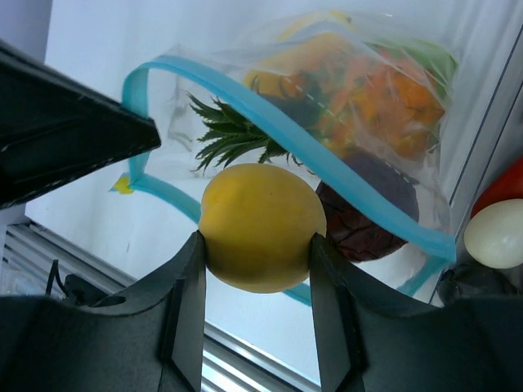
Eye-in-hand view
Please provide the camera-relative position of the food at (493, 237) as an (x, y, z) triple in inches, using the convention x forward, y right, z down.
(9.8, 7.1, 1.2)

